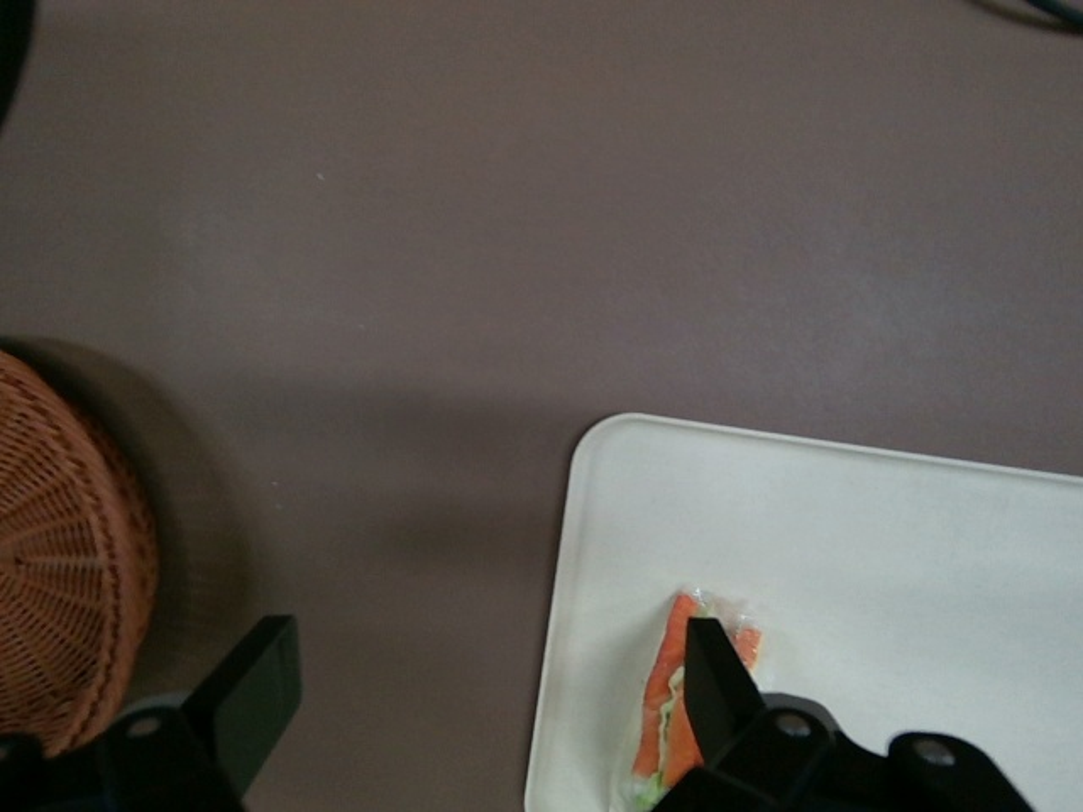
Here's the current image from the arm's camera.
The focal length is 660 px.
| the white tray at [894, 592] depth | 354 millimetres |
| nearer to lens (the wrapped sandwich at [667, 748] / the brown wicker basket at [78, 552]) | the wrapped sandwich |
